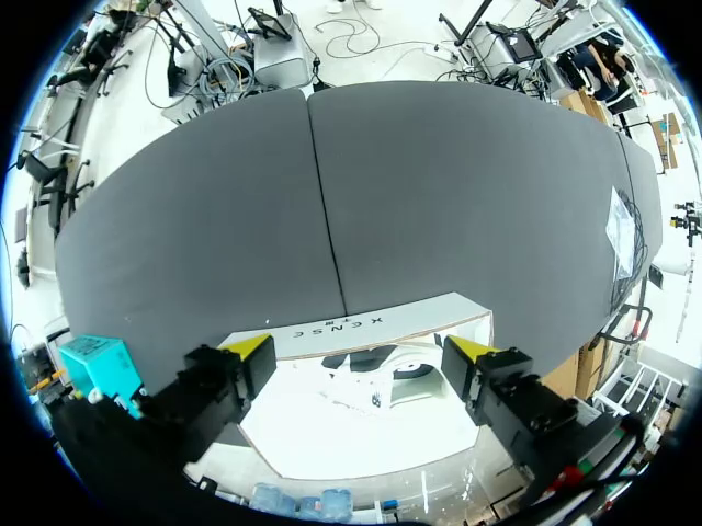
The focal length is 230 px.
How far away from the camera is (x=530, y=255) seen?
349mm

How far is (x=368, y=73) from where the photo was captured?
1.002 m

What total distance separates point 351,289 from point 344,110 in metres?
0.279

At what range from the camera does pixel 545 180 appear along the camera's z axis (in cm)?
33.7

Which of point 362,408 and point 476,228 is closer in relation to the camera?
point 362,408

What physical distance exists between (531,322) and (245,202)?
57.6cm

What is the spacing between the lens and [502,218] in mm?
338

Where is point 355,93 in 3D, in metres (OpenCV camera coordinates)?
(0.001, -0.267, 0.306)

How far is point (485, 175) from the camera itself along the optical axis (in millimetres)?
329

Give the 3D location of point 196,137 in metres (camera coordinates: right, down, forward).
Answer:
(-0.281, -0.214, 0.296)

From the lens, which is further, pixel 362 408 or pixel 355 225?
pixel 355 225

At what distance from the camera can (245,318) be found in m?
0.332

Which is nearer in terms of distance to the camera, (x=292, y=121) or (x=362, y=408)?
(x=362, y=408)

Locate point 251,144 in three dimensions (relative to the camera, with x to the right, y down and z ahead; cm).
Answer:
(-16.3, -18.0, 30.6)

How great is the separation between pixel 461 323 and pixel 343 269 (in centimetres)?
17.7

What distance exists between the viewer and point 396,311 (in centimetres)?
31.9

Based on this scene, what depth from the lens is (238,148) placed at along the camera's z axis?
0.305m

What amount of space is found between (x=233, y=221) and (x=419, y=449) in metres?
0.518

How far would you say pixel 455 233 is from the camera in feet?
1.102

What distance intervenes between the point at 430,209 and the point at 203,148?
39.1 cm

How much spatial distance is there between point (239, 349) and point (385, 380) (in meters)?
0.203
